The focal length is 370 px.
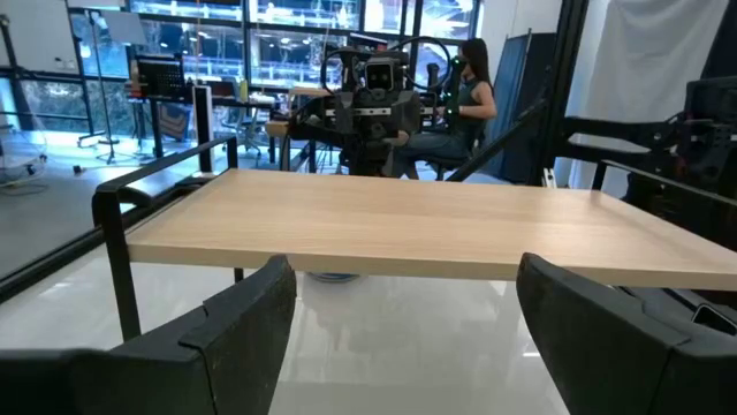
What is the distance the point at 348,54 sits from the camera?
0.548 metres

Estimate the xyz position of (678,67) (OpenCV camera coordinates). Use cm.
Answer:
(189.8, -89.1, 228.4)

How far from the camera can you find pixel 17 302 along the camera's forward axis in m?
0.602

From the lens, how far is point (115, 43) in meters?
3.405

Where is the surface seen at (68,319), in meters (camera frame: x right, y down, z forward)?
(-0.471, 0.168, 0.571)

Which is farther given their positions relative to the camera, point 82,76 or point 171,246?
point 82,76

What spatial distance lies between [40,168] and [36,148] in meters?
0.650

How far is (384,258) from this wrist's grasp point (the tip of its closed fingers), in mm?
159

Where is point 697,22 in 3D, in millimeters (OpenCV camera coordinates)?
(1931, -1122, 2197)

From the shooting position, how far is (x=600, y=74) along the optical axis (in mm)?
2636

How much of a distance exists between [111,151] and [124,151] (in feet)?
0.369

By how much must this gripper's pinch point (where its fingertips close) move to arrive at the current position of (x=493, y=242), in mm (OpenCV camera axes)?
(91, 7, 203)

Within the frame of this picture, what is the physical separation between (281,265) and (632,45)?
318.6 cm

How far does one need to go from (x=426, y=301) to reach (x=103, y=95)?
412.5 cm

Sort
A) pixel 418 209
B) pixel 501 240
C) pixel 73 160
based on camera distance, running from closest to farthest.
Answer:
pixel 501 240, pixel 418 209, pixel 73 160

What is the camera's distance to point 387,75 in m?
0.555

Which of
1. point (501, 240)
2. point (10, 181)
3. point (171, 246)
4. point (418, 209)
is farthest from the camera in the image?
point (10, 181)

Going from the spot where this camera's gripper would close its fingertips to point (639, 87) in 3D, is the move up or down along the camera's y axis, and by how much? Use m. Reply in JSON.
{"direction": "up", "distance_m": 0.851}

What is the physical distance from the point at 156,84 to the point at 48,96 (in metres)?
1.147

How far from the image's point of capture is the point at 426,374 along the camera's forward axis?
44.5cm

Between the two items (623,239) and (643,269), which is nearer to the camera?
(643,269)

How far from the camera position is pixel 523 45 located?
3.280 meters

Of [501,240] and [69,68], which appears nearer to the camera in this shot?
[501,240]

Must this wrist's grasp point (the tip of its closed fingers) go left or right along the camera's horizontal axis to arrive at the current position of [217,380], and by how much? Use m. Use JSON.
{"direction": "left", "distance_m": 0.037}

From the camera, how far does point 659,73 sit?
93.63 inches

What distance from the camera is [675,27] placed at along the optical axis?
2.290m

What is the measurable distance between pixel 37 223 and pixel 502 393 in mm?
2777
